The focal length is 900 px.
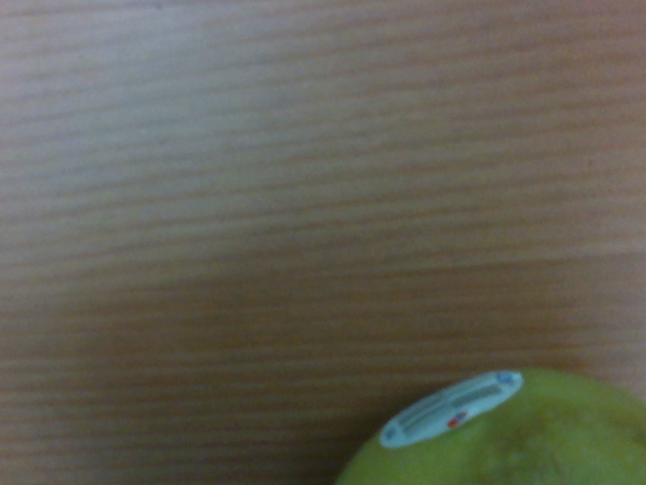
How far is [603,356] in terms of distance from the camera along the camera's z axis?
0.470ft

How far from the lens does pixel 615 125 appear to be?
13.5cm

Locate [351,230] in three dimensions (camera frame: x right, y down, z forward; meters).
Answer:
(0.004, -0.002, 0.136)

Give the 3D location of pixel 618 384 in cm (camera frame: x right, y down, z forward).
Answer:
(4.7, 2.3, 14.4)

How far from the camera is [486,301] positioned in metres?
0.14

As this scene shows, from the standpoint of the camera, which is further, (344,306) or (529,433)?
(344,306)

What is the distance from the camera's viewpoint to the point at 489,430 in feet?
0.38

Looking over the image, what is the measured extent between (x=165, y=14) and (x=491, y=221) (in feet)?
0.18

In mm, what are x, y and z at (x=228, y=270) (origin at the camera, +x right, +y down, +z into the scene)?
(-14, 4, 136)

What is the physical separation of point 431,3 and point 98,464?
0.09 meters

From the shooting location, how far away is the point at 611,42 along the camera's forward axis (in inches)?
5.18

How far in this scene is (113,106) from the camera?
5.09 inches

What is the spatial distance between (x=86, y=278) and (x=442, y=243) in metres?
0.05

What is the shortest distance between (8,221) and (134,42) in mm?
33

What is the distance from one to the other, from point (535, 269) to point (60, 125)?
0.07 meters

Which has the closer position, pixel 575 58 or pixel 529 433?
pixel 529 433

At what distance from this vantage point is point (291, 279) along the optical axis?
5.41 inches

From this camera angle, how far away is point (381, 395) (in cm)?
14.3

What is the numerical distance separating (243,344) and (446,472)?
0.133ft

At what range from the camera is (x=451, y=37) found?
0.13 m
